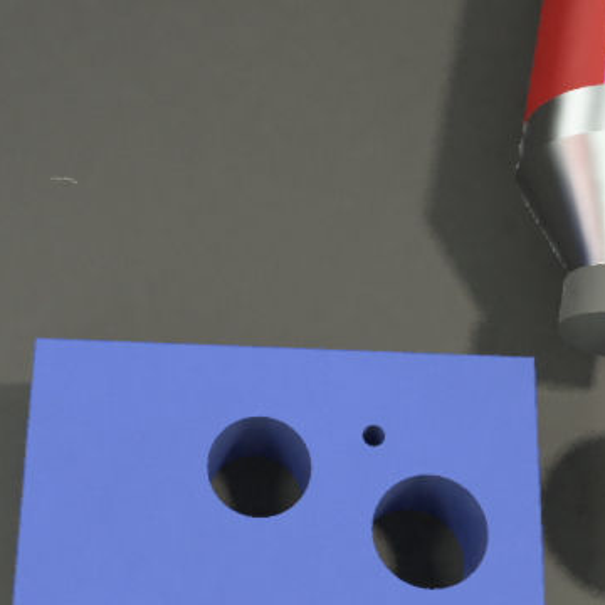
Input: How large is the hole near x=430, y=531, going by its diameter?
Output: 2.7cm.
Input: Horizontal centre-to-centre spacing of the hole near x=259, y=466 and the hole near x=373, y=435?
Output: 2.9cm.
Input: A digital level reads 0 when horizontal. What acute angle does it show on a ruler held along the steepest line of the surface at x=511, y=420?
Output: 0 deg.
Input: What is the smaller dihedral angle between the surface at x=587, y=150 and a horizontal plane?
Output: 50 deg.
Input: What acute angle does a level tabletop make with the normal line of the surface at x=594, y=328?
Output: 0 deg.
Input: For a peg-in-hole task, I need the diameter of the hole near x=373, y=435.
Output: 0.5cm.
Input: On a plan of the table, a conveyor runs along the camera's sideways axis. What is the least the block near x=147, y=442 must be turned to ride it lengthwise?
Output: 1 deg.
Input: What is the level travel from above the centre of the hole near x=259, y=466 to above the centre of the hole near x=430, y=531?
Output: 4.3cm.
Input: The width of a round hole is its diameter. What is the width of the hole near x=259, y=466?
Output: 2.5cm.
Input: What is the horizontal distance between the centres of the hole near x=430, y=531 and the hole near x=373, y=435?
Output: 2.6cm.
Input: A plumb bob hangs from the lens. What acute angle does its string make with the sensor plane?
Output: 68 deg.
